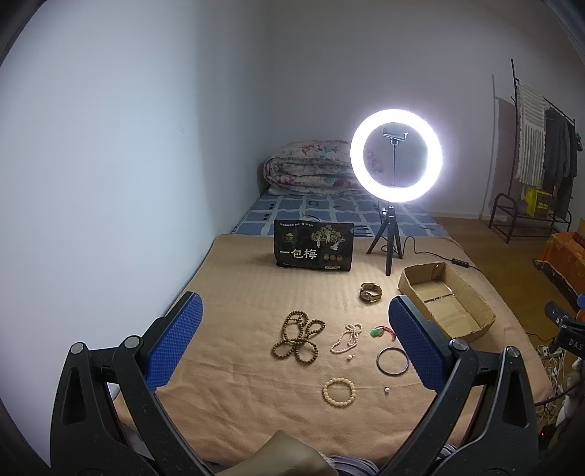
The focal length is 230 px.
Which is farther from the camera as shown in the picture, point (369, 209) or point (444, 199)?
point (444, 199)

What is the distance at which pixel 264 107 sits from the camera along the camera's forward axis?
4.547ft

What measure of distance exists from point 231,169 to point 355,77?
127.5cm

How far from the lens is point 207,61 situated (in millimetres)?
593

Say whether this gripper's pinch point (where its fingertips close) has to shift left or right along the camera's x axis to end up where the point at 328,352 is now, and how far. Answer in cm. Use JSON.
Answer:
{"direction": "right", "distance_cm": 7.1}

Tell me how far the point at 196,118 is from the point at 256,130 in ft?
2.291

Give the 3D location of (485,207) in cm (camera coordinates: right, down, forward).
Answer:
(199.2, -24.4, 169.6)

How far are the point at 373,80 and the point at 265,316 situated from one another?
1.792 meters

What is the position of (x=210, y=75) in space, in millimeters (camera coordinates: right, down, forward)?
(-304, -568, 636)

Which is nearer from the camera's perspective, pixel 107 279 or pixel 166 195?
pixel 107 279

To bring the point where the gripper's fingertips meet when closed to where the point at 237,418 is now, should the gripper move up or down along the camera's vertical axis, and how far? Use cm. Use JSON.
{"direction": "down", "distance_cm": 27.8}

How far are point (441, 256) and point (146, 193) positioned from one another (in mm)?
929

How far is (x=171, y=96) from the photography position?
0.466 m

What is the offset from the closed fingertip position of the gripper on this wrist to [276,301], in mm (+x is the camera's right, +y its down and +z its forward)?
(-42, 142, 415)

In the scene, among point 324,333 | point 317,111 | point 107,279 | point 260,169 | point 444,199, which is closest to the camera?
point 107,279

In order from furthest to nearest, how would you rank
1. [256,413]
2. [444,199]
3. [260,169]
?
[444,199] > [260,169] > [256,413]

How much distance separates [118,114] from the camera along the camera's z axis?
0.305 metres

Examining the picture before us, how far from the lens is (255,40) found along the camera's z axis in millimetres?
1021

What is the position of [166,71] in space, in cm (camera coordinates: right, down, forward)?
(-33.6, -42.4, 41.5)

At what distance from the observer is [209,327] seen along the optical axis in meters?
0.458

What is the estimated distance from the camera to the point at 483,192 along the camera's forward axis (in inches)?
64.62

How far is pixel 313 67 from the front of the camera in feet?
4.574

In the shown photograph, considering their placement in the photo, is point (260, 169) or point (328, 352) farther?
point (260, 169)

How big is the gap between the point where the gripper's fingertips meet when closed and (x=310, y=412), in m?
0.311

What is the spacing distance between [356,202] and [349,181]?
0.174 m

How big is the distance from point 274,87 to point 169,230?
1.487m

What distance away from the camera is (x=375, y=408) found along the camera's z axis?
0.276 m
